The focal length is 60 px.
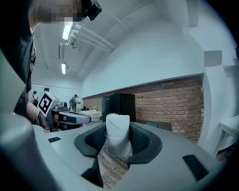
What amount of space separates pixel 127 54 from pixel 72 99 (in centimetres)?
388.0

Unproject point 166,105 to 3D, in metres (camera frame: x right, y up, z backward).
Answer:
(0.759, -0.177, -0.722)

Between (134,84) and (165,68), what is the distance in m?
0.583

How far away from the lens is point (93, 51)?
6.478 feet

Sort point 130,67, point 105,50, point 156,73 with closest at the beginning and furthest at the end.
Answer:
point 156,73, point 130,67, point 105,50

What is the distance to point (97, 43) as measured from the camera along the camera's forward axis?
1.348 m

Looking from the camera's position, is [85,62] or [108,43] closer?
[108,43]

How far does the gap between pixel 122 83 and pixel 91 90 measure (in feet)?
5.988

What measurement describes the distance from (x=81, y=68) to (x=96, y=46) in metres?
2.293

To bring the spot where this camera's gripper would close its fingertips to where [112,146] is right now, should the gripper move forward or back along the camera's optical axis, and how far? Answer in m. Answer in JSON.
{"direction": "back", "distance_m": 0.024}

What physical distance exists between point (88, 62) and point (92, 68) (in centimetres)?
38.8

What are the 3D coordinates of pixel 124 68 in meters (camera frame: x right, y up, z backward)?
(0.144, 0.586, -1.212)

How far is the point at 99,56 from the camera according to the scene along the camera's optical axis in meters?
2.281

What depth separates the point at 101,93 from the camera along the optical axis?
182.7 centimetres

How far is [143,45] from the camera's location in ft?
2.966

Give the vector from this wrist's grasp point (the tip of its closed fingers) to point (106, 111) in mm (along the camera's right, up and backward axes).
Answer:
(-161, -196, -682)

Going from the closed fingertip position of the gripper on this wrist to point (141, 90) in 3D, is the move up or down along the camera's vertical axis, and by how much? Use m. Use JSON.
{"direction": "up", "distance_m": 0.140}

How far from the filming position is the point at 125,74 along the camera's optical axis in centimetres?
118.8

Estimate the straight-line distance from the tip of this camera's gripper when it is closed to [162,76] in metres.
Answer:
0.943

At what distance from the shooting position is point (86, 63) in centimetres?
263.9

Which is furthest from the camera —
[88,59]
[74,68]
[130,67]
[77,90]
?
[77,90]

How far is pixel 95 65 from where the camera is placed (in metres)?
2.557

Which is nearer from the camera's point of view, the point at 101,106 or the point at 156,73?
the point at 156,73

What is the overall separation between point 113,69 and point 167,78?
4.244 ft

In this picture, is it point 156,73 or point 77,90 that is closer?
point 156,73

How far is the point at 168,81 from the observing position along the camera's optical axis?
72.6 cm

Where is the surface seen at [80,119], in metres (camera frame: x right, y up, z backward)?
(-0.122, -0.081, -0.152)
